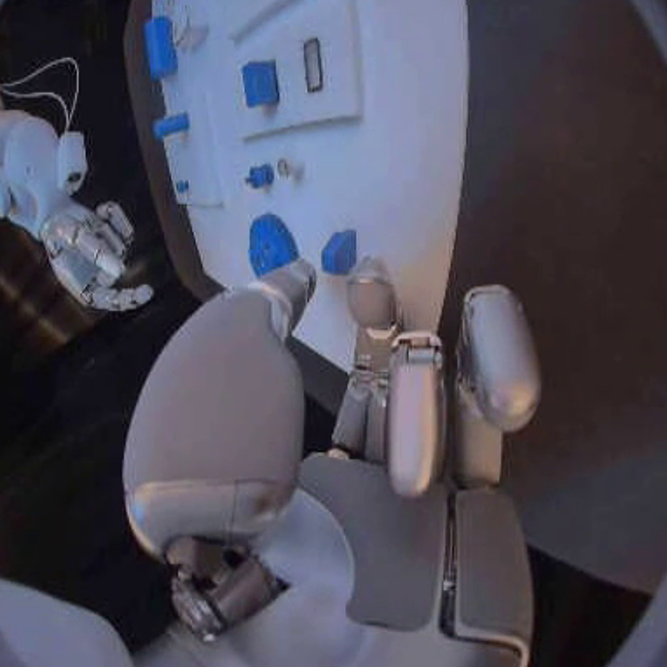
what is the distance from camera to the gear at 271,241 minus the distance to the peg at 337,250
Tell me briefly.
Just about 48 millimeters.
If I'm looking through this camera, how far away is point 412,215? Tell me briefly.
Estimated at 114 millimeters.
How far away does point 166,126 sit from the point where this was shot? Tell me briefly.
It's about 164 millimeters away.
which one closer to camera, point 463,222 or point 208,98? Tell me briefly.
Point 463,222.
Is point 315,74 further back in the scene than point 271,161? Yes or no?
no
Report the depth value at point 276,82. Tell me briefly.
Roughly 110 millimeters from the viewpoint.
